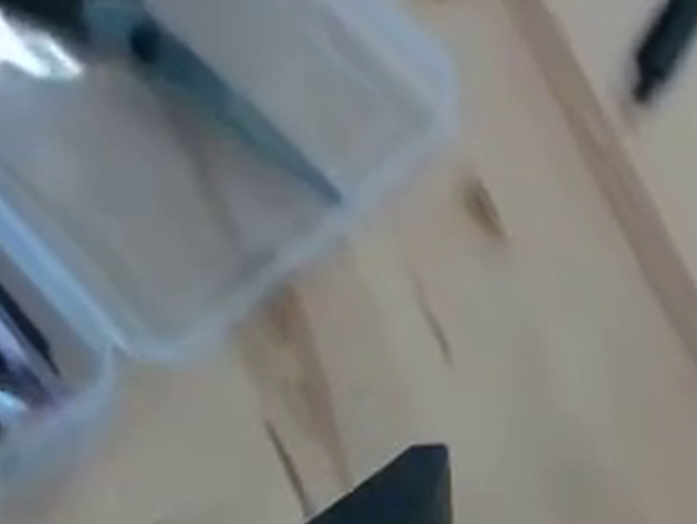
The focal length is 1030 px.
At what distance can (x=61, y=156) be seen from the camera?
33.4 centimetres

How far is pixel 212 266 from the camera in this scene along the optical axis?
319 mm

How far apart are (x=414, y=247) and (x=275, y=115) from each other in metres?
0.06

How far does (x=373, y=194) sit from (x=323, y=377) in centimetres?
5.8

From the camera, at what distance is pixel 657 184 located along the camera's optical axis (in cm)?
30.7

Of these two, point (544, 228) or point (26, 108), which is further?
point (26, 108)

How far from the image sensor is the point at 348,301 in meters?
0.31

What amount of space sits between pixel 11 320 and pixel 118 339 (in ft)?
0.10

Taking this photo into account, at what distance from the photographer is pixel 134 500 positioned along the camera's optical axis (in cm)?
30.4

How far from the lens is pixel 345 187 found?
1.050ft

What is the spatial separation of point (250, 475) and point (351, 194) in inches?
3.48

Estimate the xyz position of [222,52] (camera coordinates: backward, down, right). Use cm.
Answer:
(-33.7, -6.4, -3.7)

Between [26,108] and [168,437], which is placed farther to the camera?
[26,108]

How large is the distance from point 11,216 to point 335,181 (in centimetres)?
9.6

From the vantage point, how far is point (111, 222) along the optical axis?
32.6 cm

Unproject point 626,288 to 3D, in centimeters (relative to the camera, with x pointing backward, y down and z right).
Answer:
(-30.0, 0.8, 8.4)

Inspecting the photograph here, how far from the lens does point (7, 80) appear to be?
0.34 meters

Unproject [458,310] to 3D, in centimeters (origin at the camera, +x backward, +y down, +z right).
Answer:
(-30.5, 1.5, 3.4)

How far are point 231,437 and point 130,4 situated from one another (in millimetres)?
138

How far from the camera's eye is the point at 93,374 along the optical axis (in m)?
0.32
